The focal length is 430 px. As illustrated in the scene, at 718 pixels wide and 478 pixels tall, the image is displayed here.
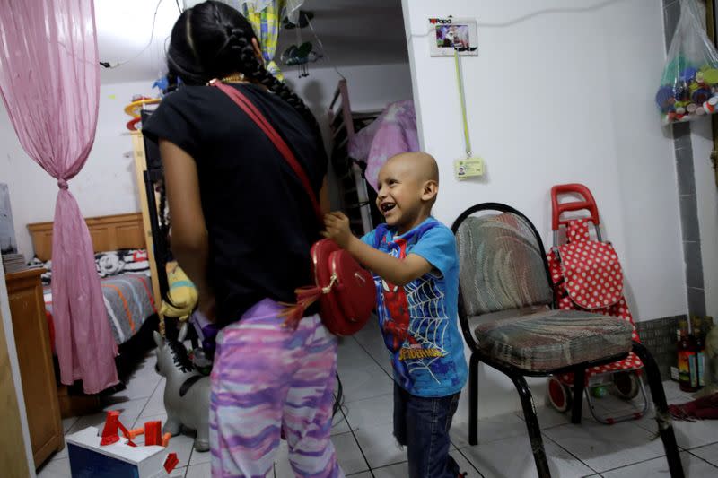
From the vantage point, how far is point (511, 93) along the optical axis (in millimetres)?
1845

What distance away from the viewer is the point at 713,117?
1957 millimetres

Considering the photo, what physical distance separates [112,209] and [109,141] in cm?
73

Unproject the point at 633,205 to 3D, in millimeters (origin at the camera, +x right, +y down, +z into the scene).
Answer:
(1246, -151, 1963)

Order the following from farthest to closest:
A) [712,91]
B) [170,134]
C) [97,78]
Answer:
[97,78], [712,91], [170,134]

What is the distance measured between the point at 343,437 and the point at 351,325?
1.24 meters

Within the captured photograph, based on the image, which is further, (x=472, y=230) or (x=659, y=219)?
(x=659, y=219)

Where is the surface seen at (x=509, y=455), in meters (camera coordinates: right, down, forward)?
(0.54, 0.78, 1.56)

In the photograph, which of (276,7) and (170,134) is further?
(276,7)

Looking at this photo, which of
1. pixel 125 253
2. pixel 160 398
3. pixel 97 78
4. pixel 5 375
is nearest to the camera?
pixel 5 375

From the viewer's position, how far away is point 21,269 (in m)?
2.13

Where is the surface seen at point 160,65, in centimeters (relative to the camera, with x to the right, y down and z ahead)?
(-192, -168, 418)

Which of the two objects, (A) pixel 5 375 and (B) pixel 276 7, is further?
(B) pixel 276 7

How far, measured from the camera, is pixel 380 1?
341cm

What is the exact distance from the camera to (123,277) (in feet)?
12.5

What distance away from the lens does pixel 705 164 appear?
6.42ft

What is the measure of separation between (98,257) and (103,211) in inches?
26.4

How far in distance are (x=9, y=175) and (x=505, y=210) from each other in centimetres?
506

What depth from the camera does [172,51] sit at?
79 centimetres

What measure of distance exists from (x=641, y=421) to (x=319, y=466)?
1490mm

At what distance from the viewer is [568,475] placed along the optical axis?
1418 mm

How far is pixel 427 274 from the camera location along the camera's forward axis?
1133 millimetres

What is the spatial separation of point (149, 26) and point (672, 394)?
4135 mm
